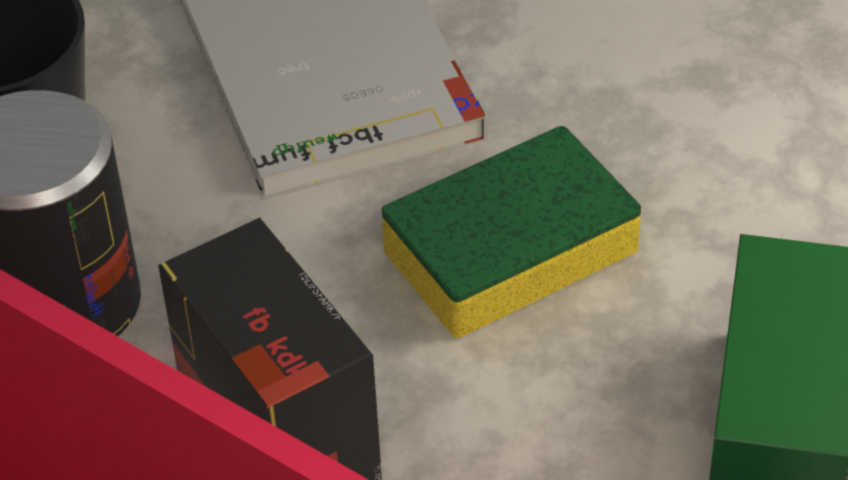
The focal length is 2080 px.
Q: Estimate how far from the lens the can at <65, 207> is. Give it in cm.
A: Approximately 89.6 centimeters.
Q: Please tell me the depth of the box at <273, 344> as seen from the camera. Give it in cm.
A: Approximately 84.5 centimeters.
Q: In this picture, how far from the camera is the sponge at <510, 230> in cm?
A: Approximately 97.3 centimeters.
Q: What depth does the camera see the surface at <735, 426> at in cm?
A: Approximately 84.3 centimeters.
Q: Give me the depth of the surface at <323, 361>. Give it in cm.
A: Approximately 83.8 centimeters.
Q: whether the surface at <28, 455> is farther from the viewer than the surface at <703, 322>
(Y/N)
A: N.
